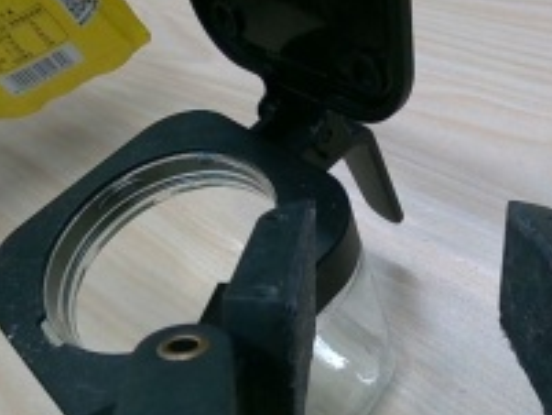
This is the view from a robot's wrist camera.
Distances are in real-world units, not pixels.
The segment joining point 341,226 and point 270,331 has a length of 0.059 metres.
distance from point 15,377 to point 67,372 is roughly 0.126 metres
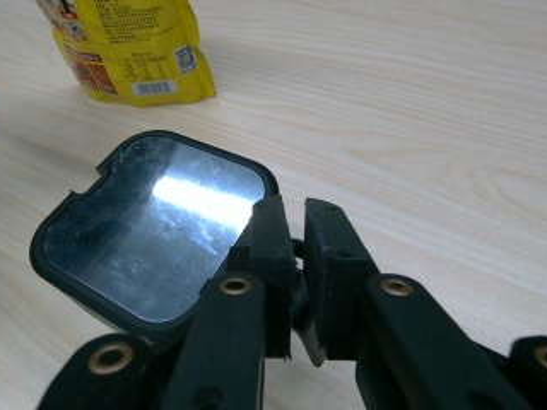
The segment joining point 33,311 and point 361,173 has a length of 0.215 metres.
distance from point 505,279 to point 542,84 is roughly 0.178 metres
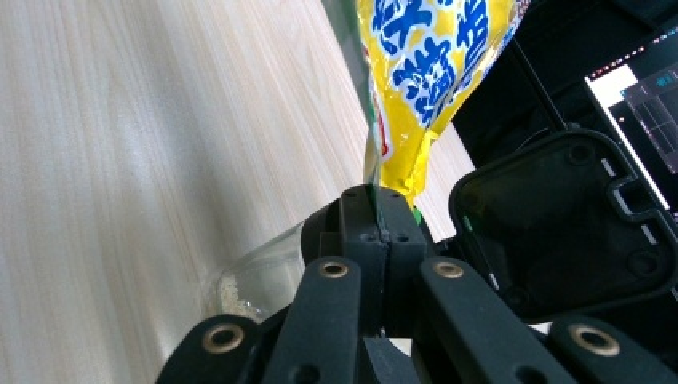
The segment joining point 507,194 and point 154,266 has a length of 0.163 metres.
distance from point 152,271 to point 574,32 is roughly 2.147 metres
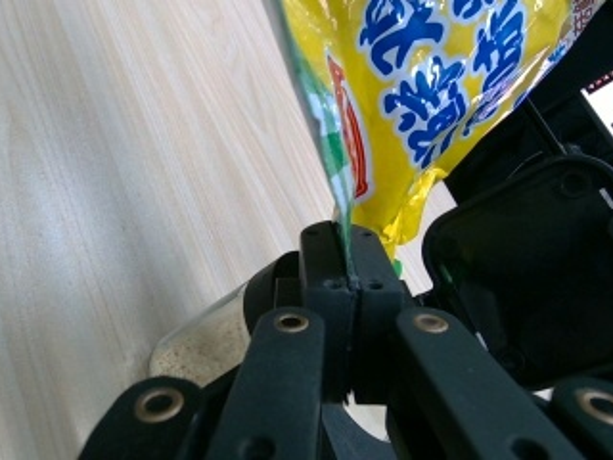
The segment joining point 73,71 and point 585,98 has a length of 1.789 metres.
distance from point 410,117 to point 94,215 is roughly 0.141 metres
